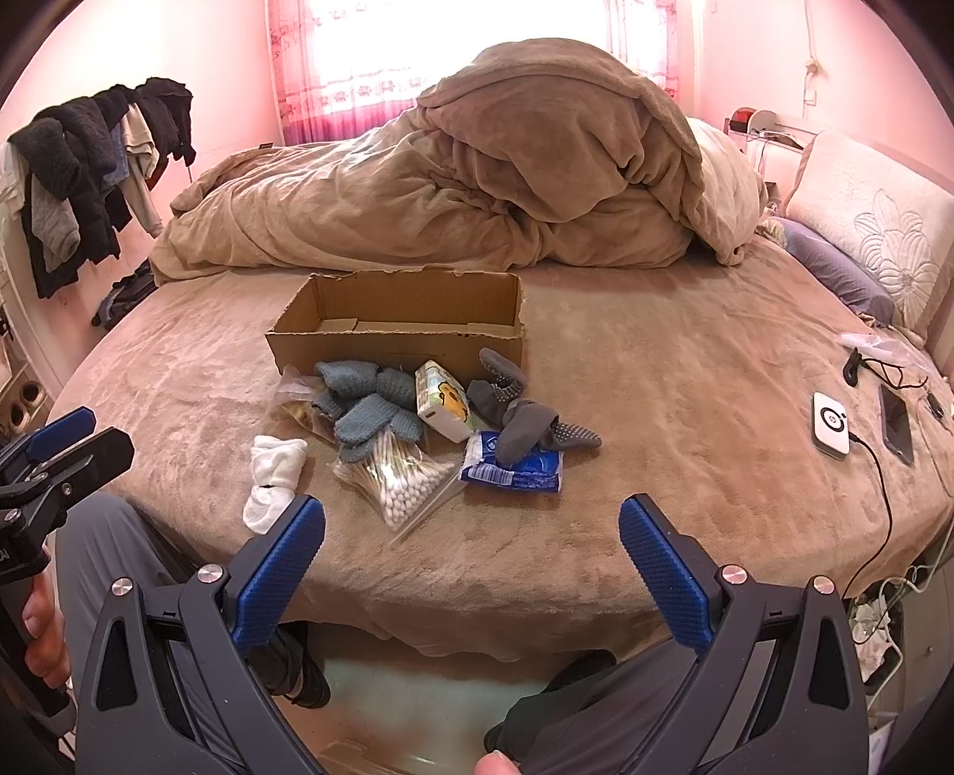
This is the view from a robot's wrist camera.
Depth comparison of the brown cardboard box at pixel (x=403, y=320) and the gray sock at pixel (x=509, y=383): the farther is the brown cardboard box.
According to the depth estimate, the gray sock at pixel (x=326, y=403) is 297mm from the camera.
